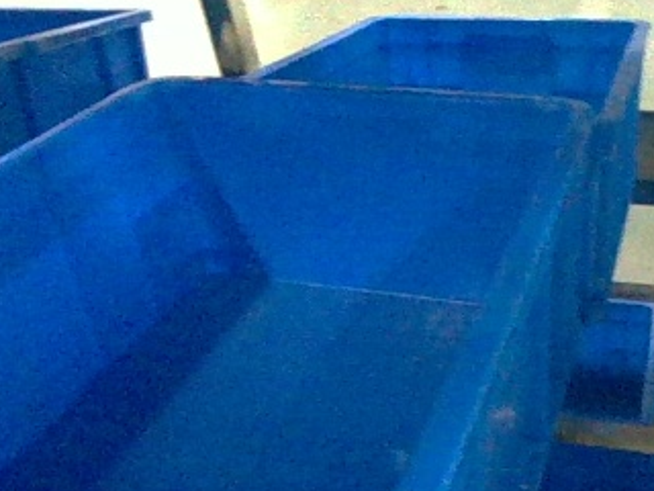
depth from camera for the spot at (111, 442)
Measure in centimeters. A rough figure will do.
Approx. 53 centimeters.
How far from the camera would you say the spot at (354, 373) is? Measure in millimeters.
Approx. 558 millimeters.
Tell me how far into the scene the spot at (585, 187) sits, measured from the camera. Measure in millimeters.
Approx. 481 millimeters.
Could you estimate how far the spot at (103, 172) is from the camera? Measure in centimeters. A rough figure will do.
Approx. 58 centimeters.
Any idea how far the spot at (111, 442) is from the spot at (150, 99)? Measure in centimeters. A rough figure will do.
Approx. 24 centimeters.
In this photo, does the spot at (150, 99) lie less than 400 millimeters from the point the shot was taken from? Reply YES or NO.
NO.
